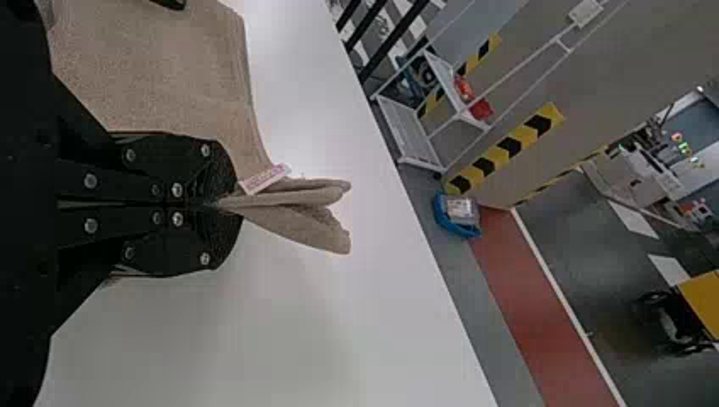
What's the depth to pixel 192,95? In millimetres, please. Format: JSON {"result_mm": 333}
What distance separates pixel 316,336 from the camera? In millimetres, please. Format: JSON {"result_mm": 301}
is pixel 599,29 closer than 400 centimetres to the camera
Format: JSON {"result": true}
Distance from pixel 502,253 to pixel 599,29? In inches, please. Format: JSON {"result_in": 55.4}
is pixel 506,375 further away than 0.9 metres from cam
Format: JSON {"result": true}
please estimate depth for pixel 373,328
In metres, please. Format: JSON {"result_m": 0.341}
